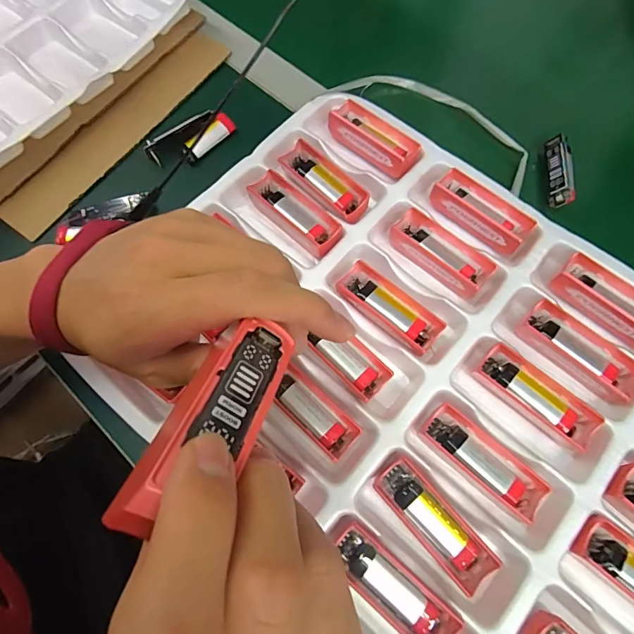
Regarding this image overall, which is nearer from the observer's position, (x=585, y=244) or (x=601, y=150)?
(x=585, y=244)

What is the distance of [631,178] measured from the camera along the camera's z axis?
84.1 cm

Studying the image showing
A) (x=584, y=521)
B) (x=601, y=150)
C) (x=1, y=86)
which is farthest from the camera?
(x=601, y=150)

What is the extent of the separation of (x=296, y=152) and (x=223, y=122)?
3.13 inches

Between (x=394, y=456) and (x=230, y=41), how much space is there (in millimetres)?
428

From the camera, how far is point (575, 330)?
289mm

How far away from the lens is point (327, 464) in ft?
0.915

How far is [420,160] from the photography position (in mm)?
339

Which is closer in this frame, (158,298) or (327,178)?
(158,298)

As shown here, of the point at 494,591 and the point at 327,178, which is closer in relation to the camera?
the point at 494,591

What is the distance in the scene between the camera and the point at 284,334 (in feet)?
0.500

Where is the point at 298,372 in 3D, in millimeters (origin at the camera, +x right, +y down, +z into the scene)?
(-13, 38, 283)

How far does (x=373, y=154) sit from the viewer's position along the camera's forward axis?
0.347m

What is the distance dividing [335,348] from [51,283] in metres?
0.172

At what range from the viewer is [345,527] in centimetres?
24.9

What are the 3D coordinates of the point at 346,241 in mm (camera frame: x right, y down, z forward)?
(23, -58, 317)

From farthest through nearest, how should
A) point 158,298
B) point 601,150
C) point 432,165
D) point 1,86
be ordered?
point 601,150
point 1,86
point 432,165
point 158,298

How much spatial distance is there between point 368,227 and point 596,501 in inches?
9.15

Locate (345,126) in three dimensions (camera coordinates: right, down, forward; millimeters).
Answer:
(24, -162, 351)

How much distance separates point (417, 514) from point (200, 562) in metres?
0.204

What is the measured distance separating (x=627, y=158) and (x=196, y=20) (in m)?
0.864

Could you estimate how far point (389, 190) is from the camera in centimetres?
32.7

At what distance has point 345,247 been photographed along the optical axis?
0.315 meters
